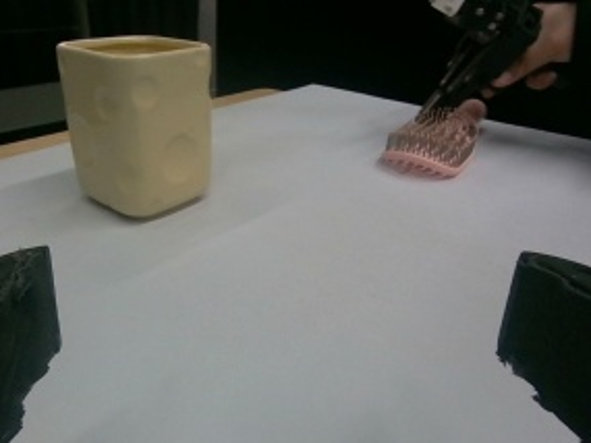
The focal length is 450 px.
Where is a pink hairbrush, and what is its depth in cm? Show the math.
Location: (430, 145)
Endpoints: (398, 129), (474, 140)
Span in the image = √((474 − 398)² + (140 − 129)²) = 77 px
Real span ≈ 7.0 cm
Distance from the camera = focal length × real span ÷ span in the image = 450 × 7.0 ÷ 77 = 40.9 cm
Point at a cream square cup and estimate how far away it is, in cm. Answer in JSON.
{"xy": [133, 77], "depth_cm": 26.2}
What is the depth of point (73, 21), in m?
1.625
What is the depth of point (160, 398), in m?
0.187
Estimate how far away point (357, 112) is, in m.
0.592
